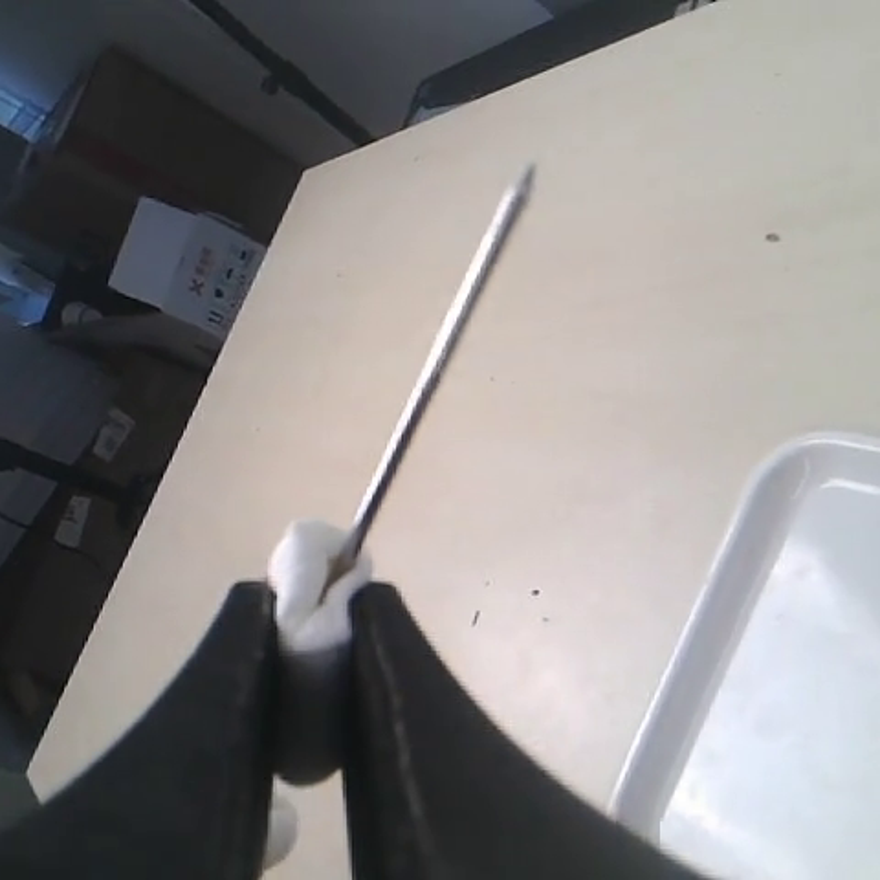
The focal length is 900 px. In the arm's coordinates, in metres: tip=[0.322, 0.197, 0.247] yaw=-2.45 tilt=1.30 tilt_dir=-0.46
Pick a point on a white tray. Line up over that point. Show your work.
White tray: at (769, 765)
Spot straight below the gripper: right of the image
Offset right in the image ≈ -0.083 m
Offset up in the image ≈ 0.062 m
Image right, in the arm's axes = (cos(yaw), sin(yaw)) = (cos(-2.45), sin(-2.45)) = (-0.770, -0.638)
Image up, in the arm's axes = (-sin(yaw), cos(yaw)) = (0.638, -0.770)
Move = offset right × image right + offset up × image up = -0.083 × (-0.770, -0.638) + 0.062 × (0.638, -0.770) = (0.103, 0.005) m
New position = tip + move = (0.322, 0.197) + (0.103, 0.005) = (0.425, 0.202) m
Distance to move = √(0.103² + 0.005²) = 0.103 m
Lined up to begin with (within 0.02 m)? 0.103 ≥ 0.02, so no
